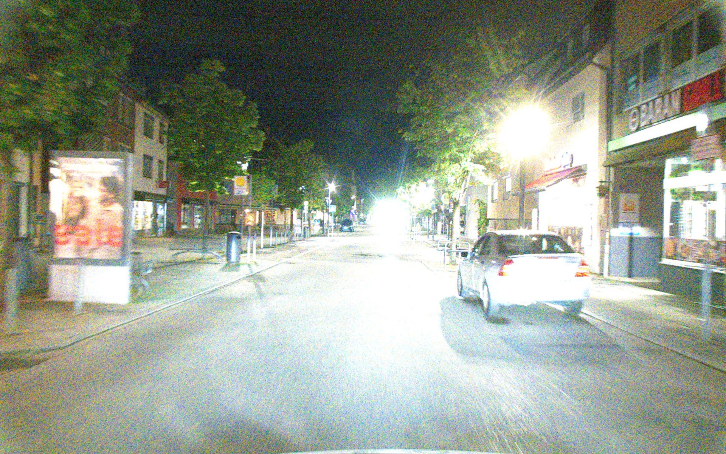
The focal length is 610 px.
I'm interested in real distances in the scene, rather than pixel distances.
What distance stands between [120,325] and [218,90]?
48.8ft

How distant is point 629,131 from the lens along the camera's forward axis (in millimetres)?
17745

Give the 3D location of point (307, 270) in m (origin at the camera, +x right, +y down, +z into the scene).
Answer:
(-1.93, 1.42, 19.26)

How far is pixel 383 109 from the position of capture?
21.8m

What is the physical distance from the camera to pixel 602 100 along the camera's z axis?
19.9 meters

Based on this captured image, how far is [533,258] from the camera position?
9858 mm

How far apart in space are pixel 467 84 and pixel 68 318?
17369mm

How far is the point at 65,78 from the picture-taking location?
10.5 metres

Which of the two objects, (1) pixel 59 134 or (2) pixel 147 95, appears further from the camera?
(2) pixel 147 95

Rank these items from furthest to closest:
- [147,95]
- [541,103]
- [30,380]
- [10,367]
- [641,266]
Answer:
[147,95] → [541,103] → [641,266] → [10,367] → [30,380]

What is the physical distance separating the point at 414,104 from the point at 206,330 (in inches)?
604

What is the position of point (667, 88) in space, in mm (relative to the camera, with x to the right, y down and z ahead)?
(7720, -3319, 15808)

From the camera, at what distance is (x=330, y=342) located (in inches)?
305

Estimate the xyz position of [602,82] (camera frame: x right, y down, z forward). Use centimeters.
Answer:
(761, -436, 1987)

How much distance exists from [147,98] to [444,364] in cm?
4478

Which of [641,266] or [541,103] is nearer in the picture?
[641,266]

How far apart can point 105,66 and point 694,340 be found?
443 inches

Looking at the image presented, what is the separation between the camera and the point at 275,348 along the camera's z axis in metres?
7.47

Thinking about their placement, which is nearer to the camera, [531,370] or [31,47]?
[531,370]

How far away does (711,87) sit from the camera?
43.2ft

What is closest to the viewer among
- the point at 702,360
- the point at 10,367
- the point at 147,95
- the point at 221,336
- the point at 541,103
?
the point at 10,367

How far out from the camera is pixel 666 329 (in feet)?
28.8

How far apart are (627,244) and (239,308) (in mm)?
13000
